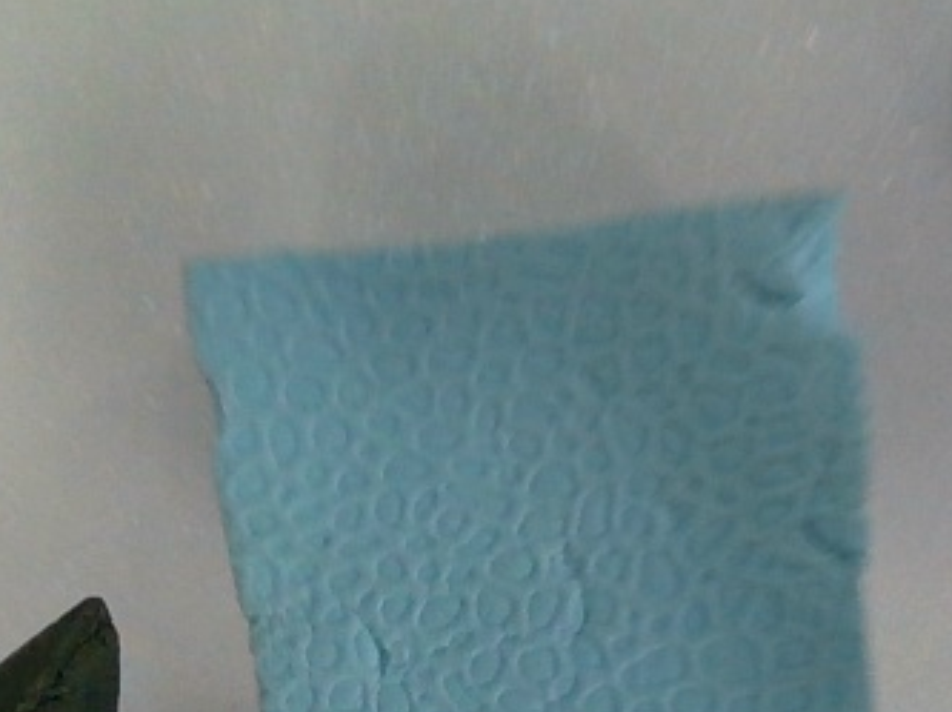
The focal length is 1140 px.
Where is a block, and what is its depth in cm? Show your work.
Position in the image: (541, 476)
Edge pixels: (242, 592), (864, 523)
Span in the image = √((864 - 242)² + (592 - 523)²) = 626 px
Actual span ≈ 6.0 cm
Distance = focal length · actual span / span in the image = 1140 · 6.0 / 626 = 10.9 cm
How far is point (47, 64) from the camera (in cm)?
17.5
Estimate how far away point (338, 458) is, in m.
0.109
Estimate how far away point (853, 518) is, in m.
0.107
